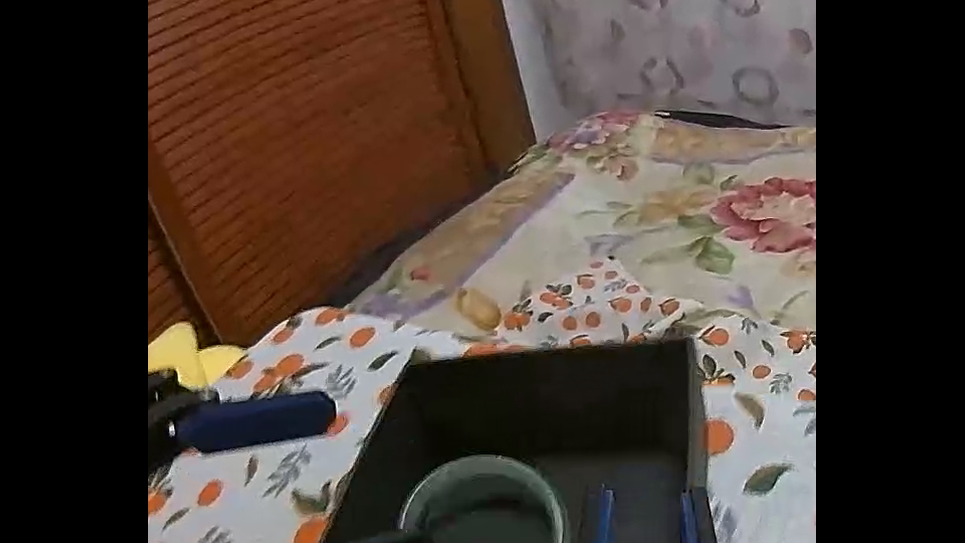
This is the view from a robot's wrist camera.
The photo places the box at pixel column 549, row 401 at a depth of 25.5 centimeters.
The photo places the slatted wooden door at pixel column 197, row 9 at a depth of 85.6 centimeters.
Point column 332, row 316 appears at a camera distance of 47.0 centimeters.
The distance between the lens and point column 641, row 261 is 93.2 centimeters.
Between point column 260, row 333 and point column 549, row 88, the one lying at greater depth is point column 549, row 88.
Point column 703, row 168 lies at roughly 118.2 centimeters from the camera.
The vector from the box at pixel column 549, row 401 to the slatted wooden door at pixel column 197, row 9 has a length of 91.5 centimeters.
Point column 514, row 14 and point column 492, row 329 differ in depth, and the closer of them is point column 492, row 329.
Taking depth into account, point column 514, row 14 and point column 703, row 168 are 129.8 centimeters apart.
